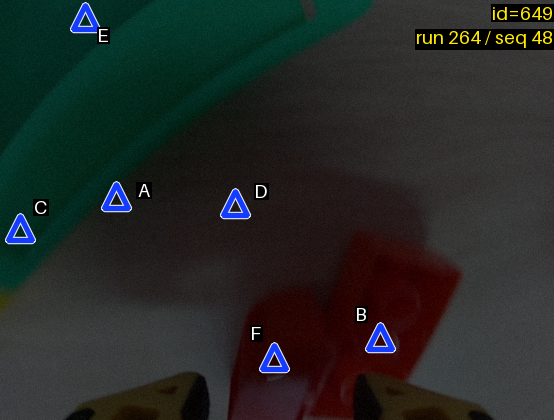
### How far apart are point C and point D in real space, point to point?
63 millimeters.

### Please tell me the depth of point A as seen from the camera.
100 millimeters.

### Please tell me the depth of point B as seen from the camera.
88 millimeters.

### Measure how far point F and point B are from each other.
31 millimeters.

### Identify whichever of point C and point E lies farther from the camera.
Point E.

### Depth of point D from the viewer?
103 millimeters.

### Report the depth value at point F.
83 millimeters.

